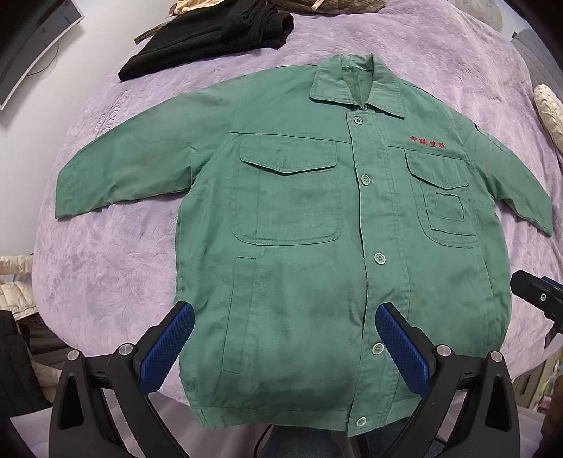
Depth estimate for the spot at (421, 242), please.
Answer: Looks like 0.240 metres.
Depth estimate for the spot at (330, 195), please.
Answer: Looks like 0.260 metres.
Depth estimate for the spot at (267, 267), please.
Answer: Looks like 0.235 metres.
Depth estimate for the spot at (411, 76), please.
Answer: Looks like 0.314 metres.
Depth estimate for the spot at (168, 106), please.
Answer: Looks like 0.309 metres.
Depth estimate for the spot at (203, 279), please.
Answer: Looks like 0.229 metres.
